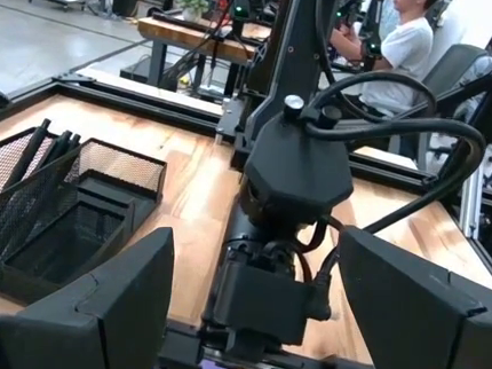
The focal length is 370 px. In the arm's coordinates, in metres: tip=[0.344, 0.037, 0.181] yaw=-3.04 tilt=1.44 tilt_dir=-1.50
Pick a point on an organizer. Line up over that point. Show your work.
Organizer: pixel (34, 233)
Where the gripper would land: below the picture
Error right in the picture ≈ -0.151 m
Error up in the picture ≈ 0.178 m
Picture right, in the arm's axes = (cos(yaw), sin(yaw)) = (cos(-3.04), sin(-3.04)) = (-0.995, -0.101)
Picture up, in the arm's axes = (-sin(yaw), cos(yaw)) = (0.101, -0.995)
Move = error right × picture right + error up × picture up = -0.151 × (-0.995, -0.101) + 0.178 × (0.101, -0.995) = (0.168, -0.162) m
Target = tip + move = (0.344, 0.037) + (0.168, -0.162) = (0.512, -0.125) m
Distance to move = √(0.168² + (-0.162)²) = 0.233 m
Lined up already (within 0.02 m)? 0.233 ≥ 0.02, so no
